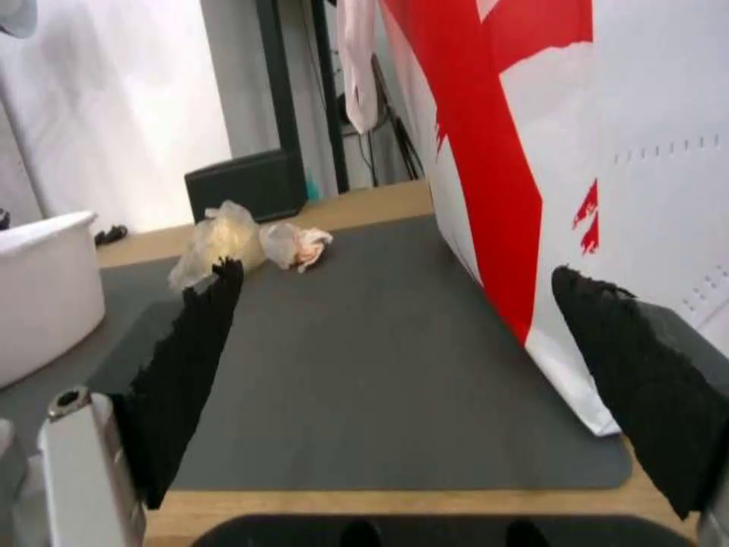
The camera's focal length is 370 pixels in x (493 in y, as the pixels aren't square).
- camera range to the crumpled white tissue located at (295, 244): 46.1 centimetres
- viewer distance to the white bowl located at (42, 289): 36.4 centimetres
- the spot at pixel (702, 419) camera range: 7.2 centimetres
- dist the white bowl located at (42, 289) to the spot at pixel (300, 346): 27.3 centimetres
